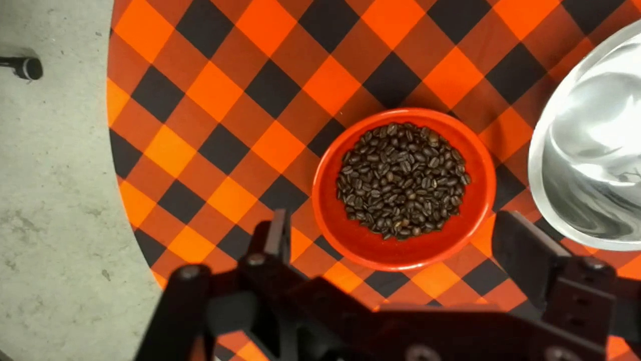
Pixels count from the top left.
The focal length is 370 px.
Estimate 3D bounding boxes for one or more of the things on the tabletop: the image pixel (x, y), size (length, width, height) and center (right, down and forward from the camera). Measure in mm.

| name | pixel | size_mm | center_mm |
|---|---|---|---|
| red bowl | [355, 242] | [158, 154, 58] | [74, 4, 353] |

